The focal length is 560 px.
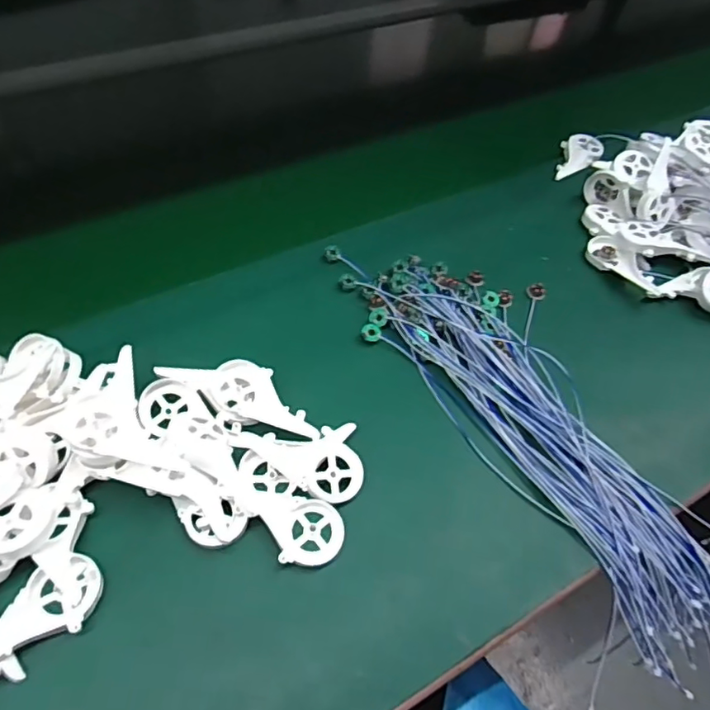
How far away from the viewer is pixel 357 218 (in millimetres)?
604

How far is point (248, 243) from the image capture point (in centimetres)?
60.7

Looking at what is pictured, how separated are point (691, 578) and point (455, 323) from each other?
0.879ft

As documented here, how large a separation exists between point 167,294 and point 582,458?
0.39 metres

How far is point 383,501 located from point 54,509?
226 millimetres

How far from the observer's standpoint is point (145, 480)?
1.278 feet

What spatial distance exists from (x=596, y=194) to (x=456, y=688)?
0.54 m

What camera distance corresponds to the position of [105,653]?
34.9 cm

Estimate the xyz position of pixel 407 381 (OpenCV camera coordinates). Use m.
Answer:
(0.045, 0.023, 0.482)

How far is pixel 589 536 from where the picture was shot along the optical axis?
409mm

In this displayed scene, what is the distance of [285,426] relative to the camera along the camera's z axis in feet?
1.42

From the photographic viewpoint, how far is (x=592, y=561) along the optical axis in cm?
40.5

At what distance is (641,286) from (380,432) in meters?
0.32

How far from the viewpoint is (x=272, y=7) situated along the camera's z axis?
1.31 metres

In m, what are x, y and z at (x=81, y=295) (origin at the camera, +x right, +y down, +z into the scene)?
(-0.290, -0.063, 0.593)

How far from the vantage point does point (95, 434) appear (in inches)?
15.65

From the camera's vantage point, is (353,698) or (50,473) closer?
(353,698)

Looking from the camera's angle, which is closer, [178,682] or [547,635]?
[178,682]

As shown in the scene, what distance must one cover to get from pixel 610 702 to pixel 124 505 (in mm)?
970

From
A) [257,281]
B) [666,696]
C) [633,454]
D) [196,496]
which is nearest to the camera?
[196,496]

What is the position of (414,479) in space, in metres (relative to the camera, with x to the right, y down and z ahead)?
(0.046, 0.096, 0.433)

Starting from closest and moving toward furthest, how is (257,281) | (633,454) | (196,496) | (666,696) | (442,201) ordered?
(196,496)
(633,454)
(257,281)
(442,201)
(666,696)
